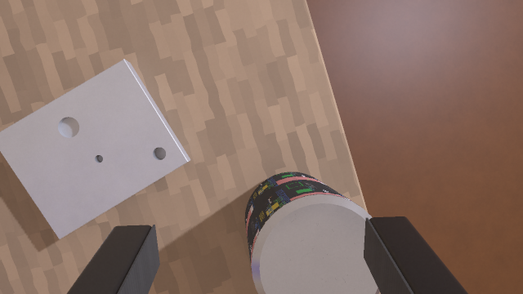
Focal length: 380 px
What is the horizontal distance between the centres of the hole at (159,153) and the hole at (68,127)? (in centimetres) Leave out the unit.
6.7

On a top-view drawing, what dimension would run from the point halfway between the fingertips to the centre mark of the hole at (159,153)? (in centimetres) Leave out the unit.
6.5

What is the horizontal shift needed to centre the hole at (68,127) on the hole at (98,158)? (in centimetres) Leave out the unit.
3.1

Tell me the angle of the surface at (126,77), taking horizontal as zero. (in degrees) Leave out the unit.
0

